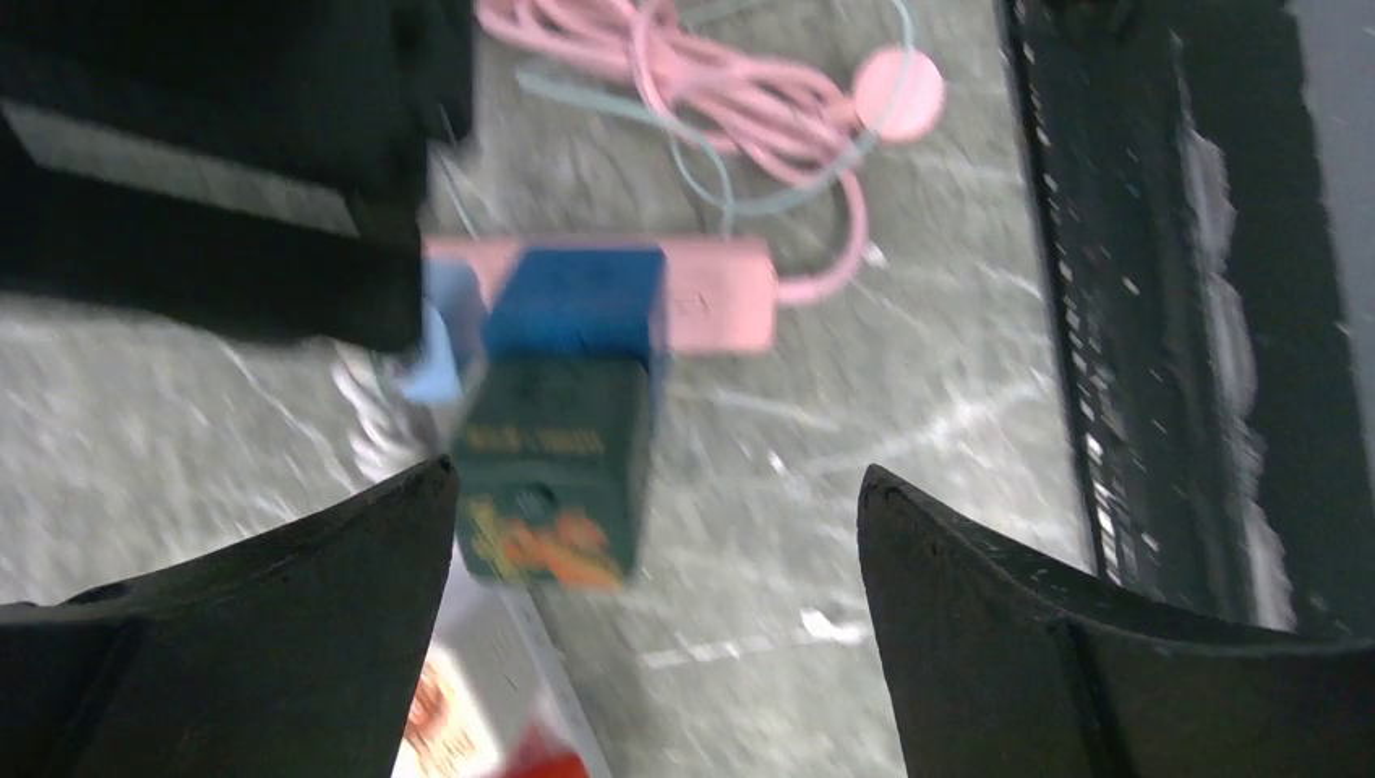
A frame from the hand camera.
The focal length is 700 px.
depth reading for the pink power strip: 29.0 cm
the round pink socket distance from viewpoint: 28.9 cm
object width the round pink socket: 3.7 cm
